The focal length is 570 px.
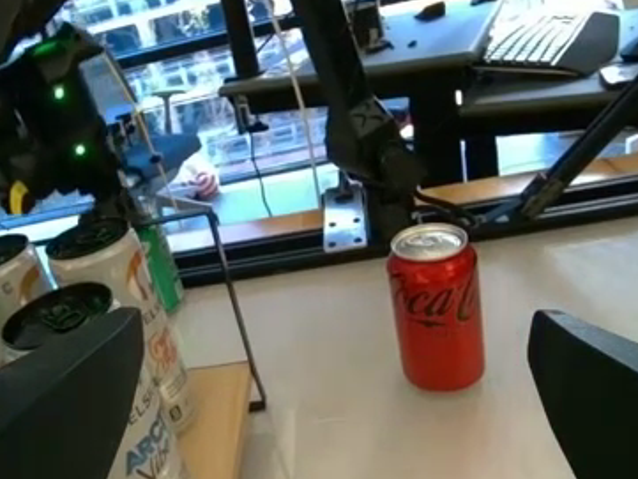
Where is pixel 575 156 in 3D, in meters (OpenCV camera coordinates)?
(0.262, -0.086, 0.613)

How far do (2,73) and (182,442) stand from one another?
304 millimetres

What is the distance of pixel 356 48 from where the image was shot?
1.877 feet

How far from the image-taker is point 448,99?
936 millimetres

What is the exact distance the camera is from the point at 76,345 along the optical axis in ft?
0.281

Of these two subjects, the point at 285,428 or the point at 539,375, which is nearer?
the point at 539,375

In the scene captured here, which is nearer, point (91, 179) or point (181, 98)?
point (91, 179)

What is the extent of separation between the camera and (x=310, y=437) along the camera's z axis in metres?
0.440

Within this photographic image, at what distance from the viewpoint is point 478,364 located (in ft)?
1.490

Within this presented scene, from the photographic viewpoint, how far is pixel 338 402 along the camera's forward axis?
46.9 centimetres

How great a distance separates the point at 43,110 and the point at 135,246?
16.6cm

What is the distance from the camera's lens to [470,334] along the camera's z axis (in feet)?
1.426

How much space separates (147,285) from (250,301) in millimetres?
286

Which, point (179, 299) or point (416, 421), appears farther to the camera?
point (179, 299)

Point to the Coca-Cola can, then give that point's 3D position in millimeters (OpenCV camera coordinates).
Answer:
(433, 306), at (81, 48, 417)

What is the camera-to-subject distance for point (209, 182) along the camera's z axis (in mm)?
3268

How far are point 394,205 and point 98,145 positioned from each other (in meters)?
0.330

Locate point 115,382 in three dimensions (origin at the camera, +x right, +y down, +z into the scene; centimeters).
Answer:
(-3.4, 2.4, 9.3)
